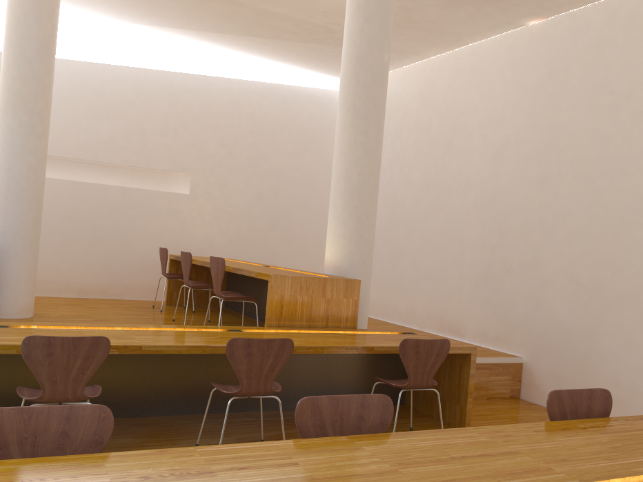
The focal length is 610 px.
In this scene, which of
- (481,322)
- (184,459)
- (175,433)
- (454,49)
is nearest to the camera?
(184,459)

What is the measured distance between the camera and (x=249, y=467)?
1.61m

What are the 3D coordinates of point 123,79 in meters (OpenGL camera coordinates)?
(-2.41, 1.96, -7.42)

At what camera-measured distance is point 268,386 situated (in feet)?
10.9

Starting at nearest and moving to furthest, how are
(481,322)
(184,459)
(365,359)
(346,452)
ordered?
(184,459)
(346,452)
(365,359)
(481,322)

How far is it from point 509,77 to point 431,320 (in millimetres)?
2669

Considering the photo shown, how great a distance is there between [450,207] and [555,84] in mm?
1699

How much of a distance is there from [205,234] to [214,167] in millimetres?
870

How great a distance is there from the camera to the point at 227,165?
8.05m

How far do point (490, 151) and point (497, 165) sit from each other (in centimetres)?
19

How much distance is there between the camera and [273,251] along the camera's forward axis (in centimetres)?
839

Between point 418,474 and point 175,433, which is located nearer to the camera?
point 418,474

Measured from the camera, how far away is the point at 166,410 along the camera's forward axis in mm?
4056

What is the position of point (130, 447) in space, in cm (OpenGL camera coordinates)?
(-107, -116, -341)

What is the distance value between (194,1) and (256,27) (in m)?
0.79

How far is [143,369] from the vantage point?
398 centimetres

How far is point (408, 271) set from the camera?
7.26 metres

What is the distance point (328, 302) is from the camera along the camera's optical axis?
4.65 metres

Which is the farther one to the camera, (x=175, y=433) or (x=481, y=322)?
(x=481, y=322)

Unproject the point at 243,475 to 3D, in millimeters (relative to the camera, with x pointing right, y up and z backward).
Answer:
(-200, -598, -1552)

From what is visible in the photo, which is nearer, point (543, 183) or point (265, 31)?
point (543, 183)

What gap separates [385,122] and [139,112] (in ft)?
10.2

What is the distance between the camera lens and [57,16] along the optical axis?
5459mm
